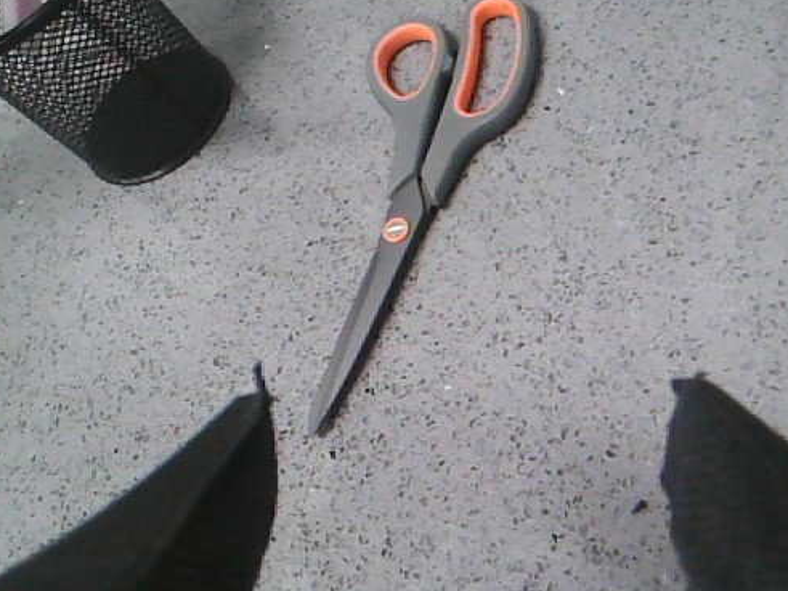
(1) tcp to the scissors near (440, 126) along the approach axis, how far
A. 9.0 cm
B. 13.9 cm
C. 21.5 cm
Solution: C
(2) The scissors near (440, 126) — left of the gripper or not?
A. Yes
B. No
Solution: A
